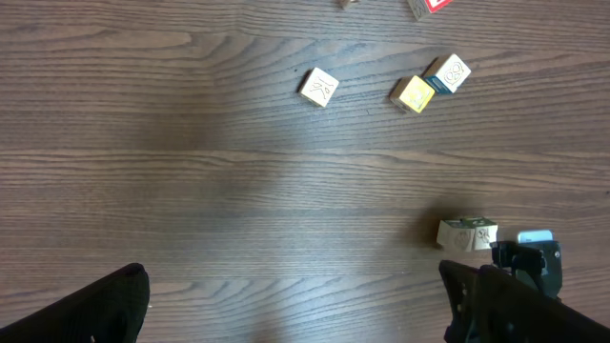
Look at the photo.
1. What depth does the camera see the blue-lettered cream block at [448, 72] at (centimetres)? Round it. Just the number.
33
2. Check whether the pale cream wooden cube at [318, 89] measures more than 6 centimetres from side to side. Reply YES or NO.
NO
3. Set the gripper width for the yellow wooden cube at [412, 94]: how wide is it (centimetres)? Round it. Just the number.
4
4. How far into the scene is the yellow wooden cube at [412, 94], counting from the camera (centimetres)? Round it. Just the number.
33
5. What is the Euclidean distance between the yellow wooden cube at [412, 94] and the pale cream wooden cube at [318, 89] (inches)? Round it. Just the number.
4
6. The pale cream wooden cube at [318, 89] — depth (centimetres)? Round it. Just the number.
31
